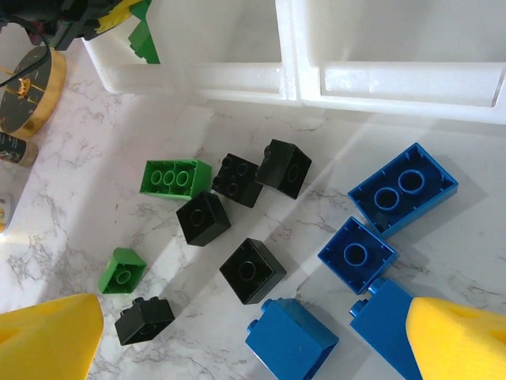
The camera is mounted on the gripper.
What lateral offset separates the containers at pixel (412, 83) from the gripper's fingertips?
3.3 inches to the right
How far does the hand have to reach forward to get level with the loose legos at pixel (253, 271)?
3.8 inches
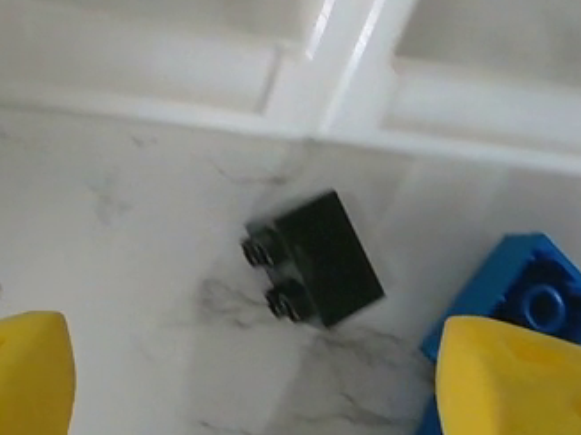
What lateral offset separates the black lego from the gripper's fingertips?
0.6 inches to the right
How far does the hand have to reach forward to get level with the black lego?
2.8 inches
